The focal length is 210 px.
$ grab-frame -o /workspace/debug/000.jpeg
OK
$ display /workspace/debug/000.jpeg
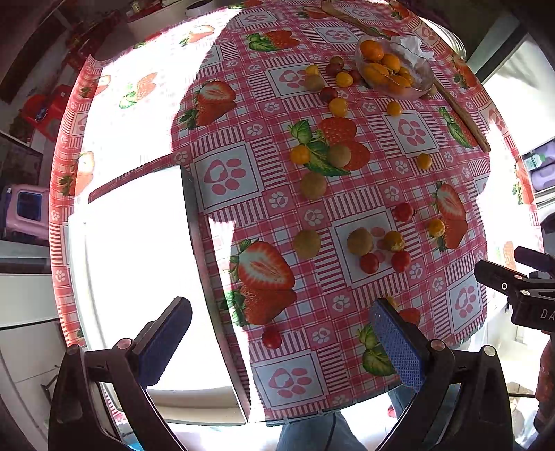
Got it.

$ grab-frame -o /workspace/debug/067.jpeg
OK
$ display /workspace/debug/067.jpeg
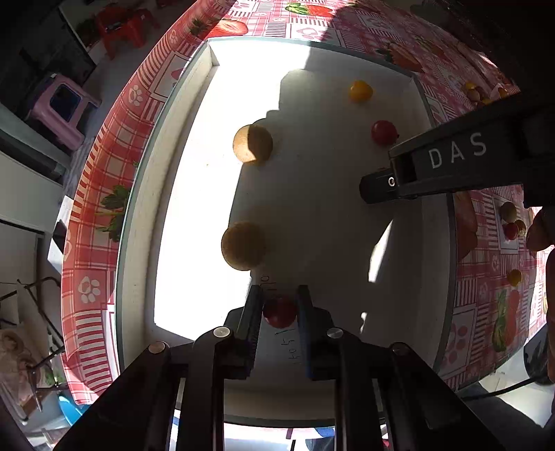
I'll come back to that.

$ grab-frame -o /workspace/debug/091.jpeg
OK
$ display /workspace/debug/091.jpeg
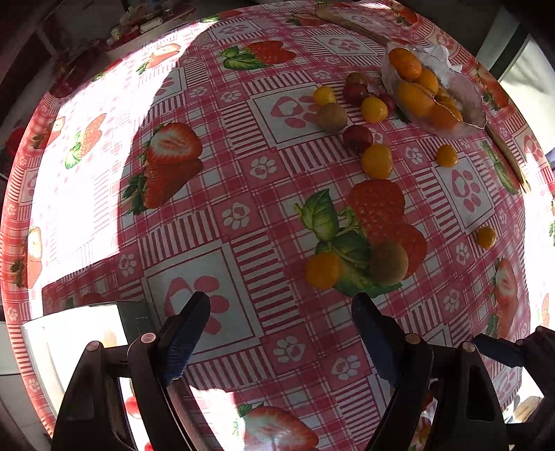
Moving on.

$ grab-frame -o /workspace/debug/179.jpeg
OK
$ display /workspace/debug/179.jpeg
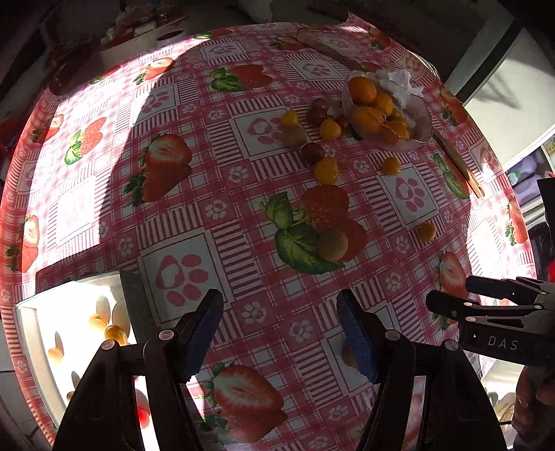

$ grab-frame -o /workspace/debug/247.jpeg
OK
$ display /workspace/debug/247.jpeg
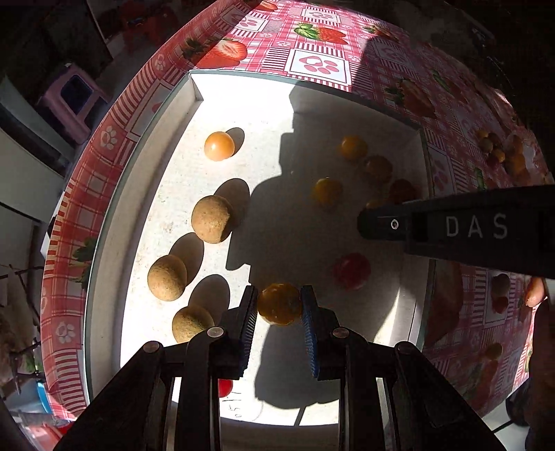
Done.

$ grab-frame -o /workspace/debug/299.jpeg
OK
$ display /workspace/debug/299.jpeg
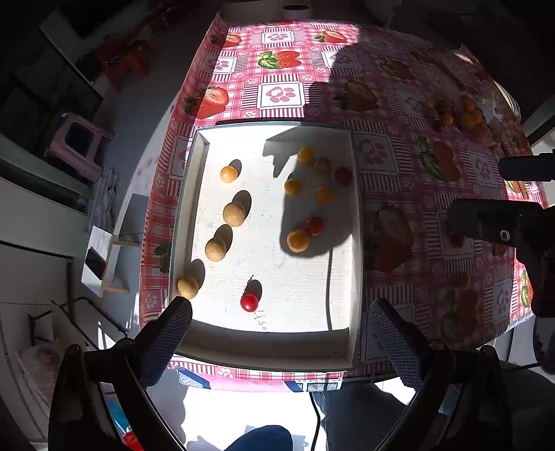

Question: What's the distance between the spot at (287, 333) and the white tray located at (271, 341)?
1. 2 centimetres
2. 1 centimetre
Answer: 1.

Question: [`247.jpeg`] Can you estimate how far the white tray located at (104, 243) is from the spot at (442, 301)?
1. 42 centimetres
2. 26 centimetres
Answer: 2.

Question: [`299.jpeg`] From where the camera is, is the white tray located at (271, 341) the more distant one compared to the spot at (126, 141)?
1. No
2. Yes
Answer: 1.

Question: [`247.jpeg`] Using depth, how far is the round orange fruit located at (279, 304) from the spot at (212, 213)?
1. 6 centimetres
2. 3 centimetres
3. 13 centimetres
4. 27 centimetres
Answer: 1.

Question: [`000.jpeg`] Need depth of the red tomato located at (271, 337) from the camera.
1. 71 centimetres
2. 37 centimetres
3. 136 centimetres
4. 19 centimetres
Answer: 4.

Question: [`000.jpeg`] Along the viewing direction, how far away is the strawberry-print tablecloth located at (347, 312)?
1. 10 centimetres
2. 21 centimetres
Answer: 2.

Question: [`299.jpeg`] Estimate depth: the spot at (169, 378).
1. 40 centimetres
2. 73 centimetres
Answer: 2.

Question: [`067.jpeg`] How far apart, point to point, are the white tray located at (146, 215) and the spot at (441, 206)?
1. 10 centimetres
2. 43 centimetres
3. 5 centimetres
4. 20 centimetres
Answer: 4.

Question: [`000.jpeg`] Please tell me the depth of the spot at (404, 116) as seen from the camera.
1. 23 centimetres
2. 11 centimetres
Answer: 1.

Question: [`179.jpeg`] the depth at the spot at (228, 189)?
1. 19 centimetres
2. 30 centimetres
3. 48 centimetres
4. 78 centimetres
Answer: 1.

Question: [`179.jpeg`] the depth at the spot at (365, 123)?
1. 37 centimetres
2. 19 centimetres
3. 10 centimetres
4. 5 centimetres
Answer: 2.

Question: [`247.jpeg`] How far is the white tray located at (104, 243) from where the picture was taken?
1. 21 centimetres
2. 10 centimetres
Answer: 2.

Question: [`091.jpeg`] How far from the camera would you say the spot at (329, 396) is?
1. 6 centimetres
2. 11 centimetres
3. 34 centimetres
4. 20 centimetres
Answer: 2.

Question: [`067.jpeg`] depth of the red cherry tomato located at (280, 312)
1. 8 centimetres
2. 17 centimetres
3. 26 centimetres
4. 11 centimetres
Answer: 4.

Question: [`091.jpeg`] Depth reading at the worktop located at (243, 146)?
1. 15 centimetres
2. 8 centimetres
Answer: 1.

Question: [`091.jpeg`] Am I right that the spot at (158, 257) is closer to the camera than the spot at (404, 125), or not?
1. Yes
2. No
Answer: 1.

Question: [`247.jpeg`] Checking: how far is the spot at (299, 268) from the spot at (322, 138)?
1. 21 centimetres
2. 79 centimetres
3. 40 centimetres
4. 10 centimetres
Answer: 4.

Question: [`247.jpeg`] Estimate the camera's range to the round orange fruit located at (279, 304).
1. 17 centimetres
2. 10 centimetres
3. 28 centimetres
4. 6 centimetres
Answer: 2.

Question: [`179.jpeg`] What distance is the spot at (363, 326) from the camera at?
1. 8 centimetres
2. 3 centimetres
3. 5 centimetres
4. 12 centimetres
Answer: 1.

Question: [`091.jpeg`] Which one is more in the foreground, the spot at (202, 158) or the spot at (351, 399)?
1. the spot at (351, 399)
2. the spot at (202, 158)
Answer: 1.

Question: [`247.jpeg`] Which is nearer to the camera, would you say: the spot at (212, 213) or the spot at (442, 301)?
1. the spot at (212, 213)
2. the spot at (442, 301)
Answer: 1.

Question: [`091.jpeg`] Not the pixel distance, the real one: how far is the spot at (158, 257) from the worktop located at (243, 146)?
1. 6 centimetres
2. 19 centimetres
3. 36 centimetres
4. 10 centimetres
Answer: 4.

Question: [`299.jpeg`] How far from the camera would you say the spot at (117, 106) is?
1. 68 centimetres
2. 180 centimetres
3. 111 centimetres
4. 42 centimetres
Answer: 3.

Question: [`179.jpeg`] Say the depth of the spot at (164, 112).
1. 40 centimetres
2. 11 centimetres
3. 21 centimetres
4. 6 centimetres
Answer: 3.

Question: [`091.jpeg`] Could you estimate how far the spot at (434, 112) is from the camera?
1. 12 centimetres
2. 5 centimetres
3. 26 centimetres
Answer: 1.

